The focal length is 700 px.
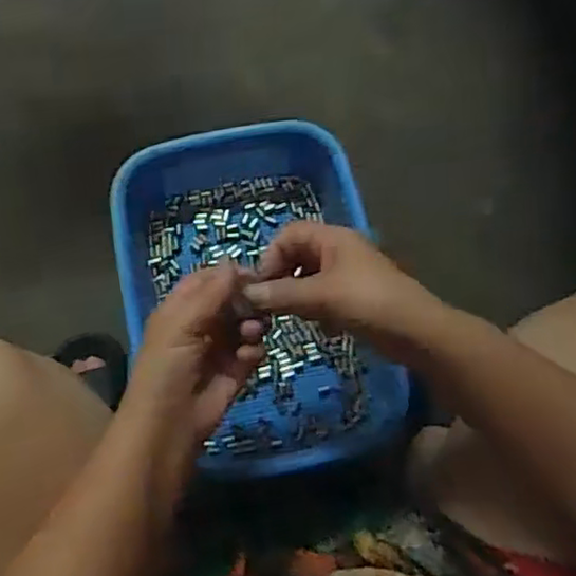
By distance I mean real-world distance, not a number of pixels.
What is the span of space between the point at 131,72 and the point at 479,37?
0.551 metres

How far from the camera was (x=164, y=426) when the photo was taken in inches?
16.80

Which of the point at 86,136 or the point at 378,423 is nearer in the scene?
the point at 378,423

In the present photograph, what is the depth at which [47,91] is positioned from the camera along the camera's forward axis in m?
1.121

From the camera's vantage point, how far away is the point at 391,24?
1132mm

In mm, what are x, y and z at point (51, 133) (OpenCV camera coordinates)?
(-393, -256, 1140)

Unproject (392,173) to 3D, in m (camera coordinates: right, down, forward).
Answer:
(0.169, -0.186, 1.164)

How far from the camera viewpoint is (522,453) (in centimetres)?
44.6

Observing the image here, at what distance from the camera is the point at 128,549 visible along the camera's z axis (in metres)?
0.408

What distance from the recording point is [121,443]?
0.419 meters

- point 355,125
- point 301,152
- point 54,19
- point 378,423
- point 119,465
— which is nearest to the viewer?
point 119,465

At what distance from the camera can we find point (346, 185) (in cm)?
61.0

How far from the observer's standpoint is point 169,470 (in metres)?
0.427

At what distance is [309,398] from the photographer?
618 millimetres

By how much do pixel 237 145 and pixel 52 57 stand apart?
0.600 m

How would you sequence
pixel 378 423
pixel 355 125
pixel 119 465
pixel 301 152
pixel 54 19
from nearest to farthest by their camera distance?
pixel 119 465 → pixel 378 423 → pixel 301 152 → pixel 54 19 → pixel 355 125

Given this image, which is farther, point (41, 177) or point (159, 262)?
point (41, 177)

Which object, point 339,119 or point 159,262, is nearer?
point 159,262

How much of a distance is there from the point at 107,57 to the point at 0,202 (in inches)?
11.73

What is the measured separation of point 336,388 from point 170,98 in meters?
0.759

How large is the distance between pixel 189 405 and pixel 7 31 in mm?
871

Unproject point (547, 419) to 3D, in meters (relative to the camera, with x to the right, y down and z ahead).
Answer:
(0.151, 0.076, 0.424)

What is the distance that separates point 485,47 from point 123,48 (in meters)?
0.569
